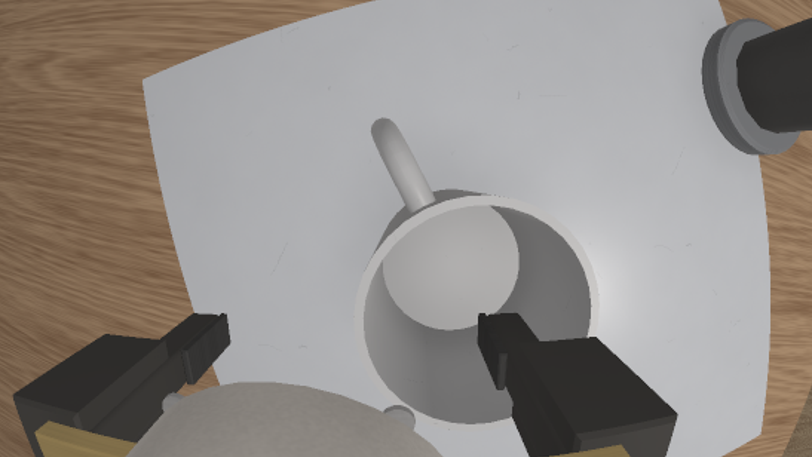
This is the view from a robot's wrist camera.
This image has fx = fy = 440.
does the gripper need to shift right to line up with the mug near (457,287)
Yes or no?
yes
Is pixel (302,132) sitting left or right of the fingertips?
left
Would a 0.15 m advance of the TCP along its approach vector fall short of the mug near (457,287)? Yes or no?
no
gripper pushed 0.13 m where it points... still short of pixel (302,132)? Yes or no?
no
